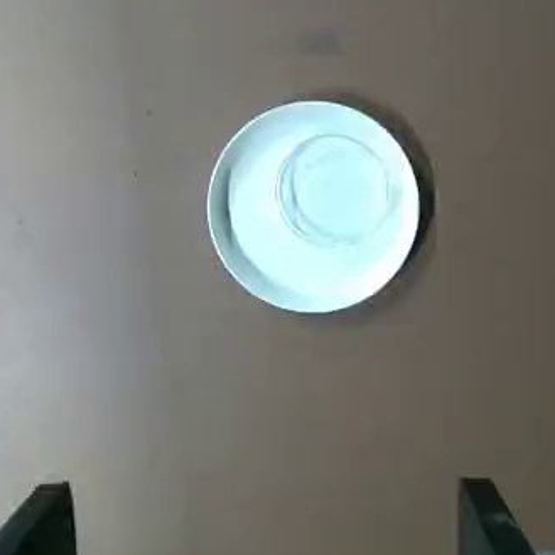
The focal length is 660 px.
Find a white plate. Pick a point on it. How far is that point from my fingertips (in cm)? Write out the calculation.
Where the fingertips would meet: at (271, 486), depth: about 15.6 cm
White plate: at (314, 188), depth: about 58.1 cm
Forward = object depth - fingertip depth = 58.1 - 15.6 = 42.5 cm
Right of the fingertips: about 1.5 cm
Down from the fingertips: about -11.6 cm
Distance = sqrt(forward^2 + right^2 + down^2) = sqrt(42.5^2 + 1.5^2 + (-11.6)^2) = 44.1 cm
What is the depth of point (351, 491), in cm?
62.7
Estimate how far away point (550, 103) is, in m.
0.569
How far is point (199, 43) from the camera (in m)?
0.567
